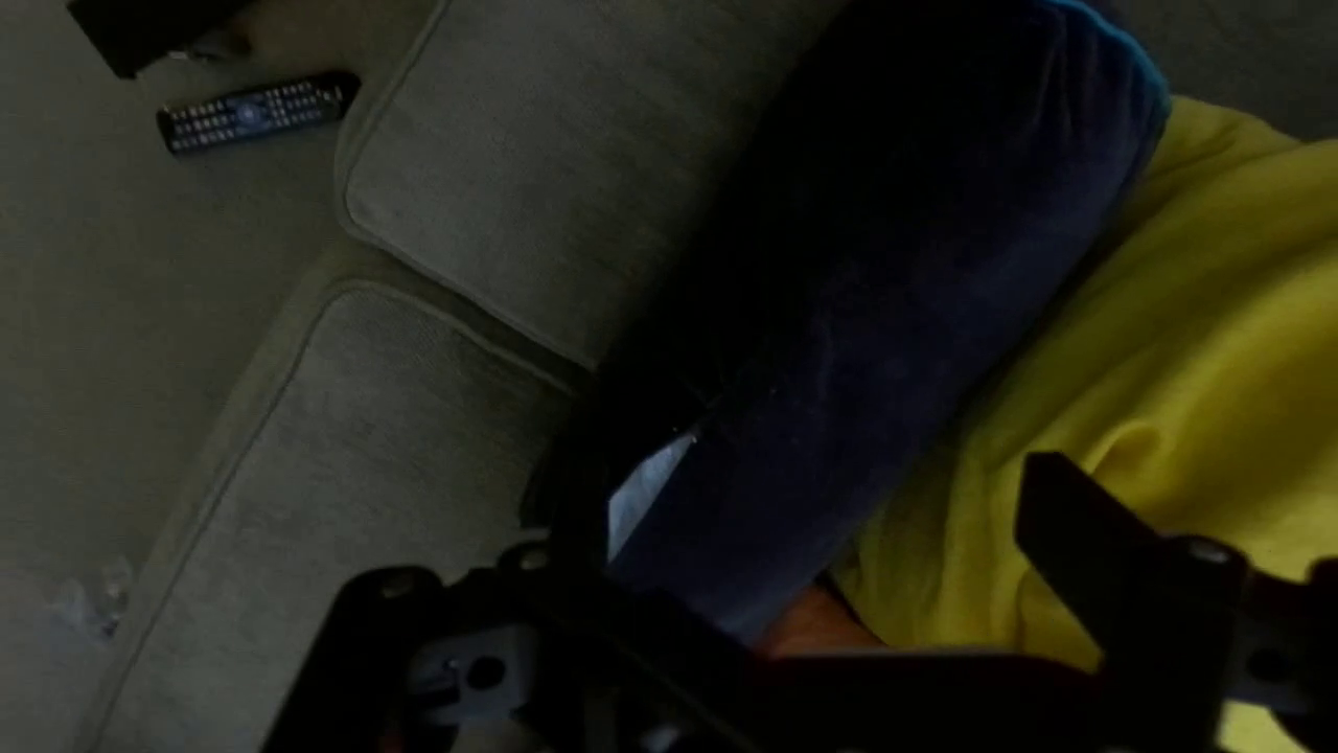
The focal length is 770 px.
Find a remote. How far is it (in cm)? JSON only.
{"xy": [256, 110], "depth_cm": 85.7}
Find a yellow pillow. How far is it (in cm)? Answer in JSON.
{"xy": [1201, 346], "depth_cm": 34.1}
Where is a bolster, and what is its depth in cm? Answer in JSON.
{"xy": [856, 302], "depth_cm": 37.6}
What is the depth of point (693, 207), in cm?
48.6
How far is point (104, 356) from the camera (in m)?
0.944
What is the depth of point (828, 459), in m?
0.393
